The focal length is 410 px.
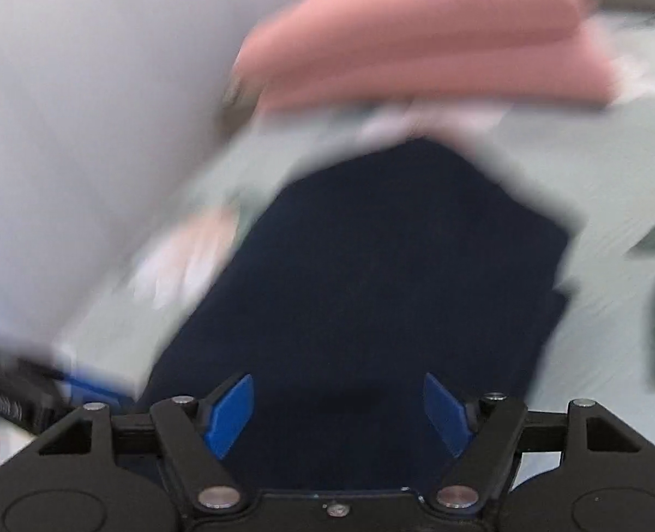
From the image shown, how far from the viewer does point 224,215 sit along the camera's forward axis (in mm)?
505

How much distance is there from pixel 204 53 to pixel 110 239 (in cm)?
74.1

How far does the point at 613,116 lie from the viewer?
1.232 ft

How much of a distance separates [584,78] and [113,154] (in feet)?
4.09

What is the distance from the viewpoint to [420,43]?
49.0 centimetres

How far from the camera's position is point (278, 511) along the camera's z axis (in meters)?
0.05

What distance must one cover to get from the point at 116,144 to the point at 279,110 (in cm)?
75.0

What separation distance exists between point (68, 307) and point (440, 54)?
1.22 metres

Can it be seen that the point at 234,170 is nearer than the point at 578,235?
No

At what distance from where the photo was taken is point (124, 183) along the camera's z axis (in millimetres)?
1192

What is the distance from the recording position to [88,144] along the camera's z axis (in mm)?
1051

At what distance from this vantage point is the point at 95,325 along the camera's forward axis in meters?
0.45

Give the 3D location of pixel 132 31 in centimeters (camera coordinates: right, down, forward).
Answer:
(-64.3, -76.9, 106.3)

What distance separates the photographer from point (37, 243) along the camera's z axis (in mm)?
981

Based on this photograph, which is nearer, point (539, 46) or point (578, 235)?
point (578, 235)

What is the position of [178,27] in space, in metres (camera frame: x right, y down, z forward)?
(-0.531, -0.842, 1.191)

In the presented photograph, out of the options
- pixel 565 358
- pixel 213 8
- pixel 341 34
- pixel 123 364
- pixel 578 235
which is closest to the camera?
pixel 565 358

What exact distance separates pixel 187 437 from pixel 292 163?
0.50m

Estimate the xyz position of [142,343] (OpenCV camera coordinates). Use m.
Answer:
(-0.192, 0.078, 0.386)

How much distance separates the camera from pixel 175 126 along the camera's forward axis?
4.263 ft

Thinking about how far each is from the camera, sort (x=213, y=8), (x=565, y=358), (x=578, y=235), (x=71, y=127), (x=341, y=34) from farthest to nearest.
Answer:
(x=213, y=8) > (x=71, y=127) > (x=341, y=34) > (x=578, y=235) > (x=565, y=358)

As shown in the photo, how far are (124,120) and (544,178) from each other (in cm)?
122.8

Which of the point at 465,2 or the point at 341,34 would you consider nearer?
the point at 465,2
